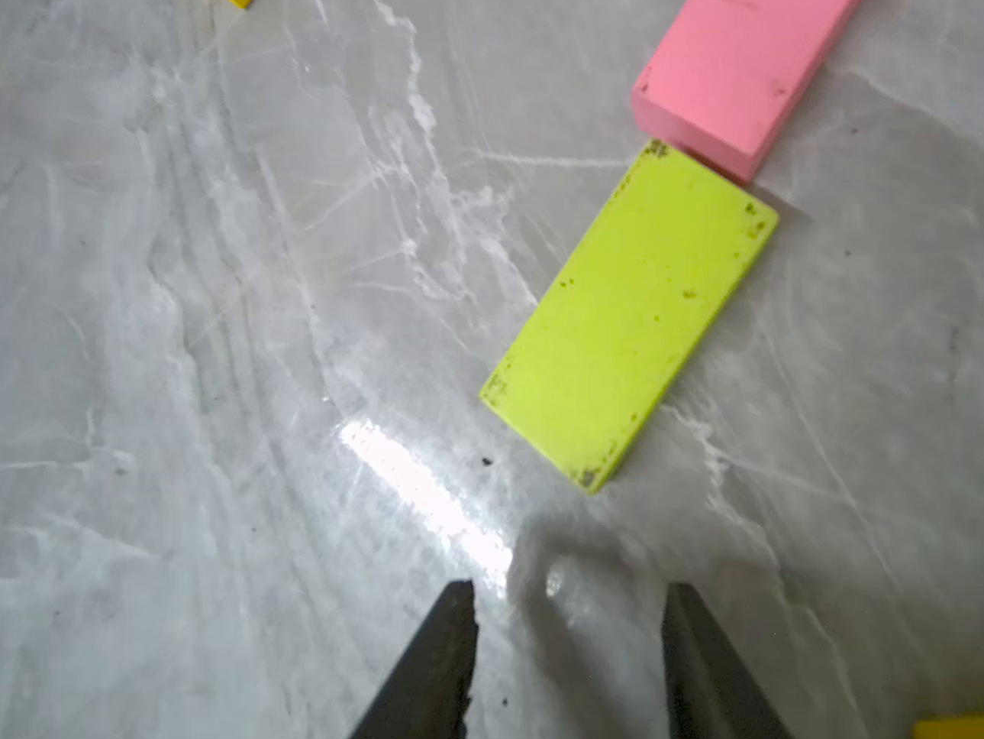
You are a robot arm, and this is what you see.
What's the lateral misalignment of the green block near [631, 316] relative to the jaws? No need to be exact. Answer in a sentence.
The left-right offset of the green block near [631, 316] with respect to the end effector is 0.01 m to the right.
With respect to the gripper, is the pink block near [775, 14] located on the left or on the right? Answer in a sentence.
The side of the gripper that the pink block near [775, 14] is on is the right.
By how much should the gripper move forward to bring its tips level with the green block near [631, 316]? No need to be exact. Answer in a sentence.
Moving straight along its axis, the tool tip reaches the level of the green block near [631, 316] after 0.03 m.
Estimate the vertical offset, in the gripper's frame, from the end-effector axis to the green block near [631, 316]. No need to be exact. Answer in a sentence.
According to the wrist camera, the green block near [631, 316] sits relative to the claw's center line at 0.04 m up.
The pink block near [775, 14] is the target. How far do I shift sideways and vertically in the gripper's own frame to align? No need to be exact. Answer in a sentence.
Move the gripper 0.04 m to the right and 0.09 m up.
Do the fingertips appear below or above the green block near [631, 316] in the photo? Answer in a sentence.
The fingertips appear below the green block near [631, 316] in the photo.
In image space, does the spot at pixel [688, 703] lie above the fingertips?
No.
